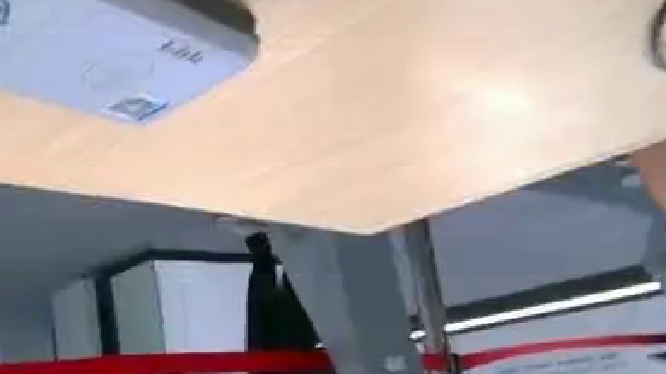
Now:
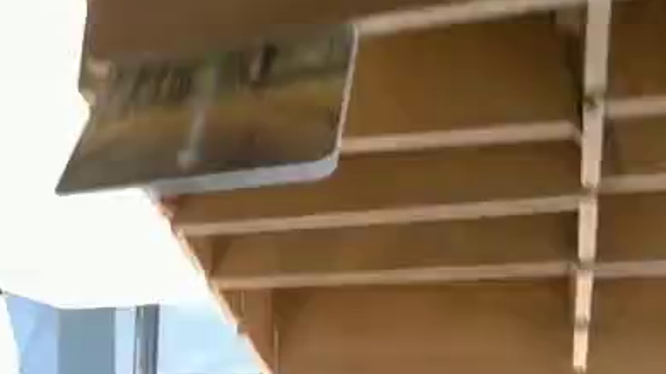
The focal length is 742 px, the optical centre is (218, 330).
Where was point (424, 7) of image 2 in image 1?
out of view
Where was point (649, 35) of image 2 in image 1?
out of view
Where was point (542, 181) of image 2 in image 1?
out of view
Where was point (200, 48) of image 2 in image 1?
out of view
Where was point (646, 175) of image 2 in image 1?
out of view
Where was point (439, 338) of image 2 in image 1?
out of view
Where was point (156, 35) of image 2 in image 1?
out of view
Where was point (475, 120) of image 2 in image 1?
out of view
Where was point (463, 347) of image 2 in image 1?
out of view
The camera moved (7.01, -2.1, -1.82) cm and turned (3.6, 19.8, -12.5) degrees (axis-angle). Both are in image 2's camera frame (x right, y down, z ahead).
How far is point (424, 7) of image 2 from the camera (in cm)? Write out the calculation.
Match in image 1: out of view, so can't triangulate
Depth ≈ 13.8 cm
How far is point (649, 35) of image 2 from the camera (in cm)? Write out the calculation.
Match in image 1: out of view, so can't triangulate
Depth ≈ 14.8 cm
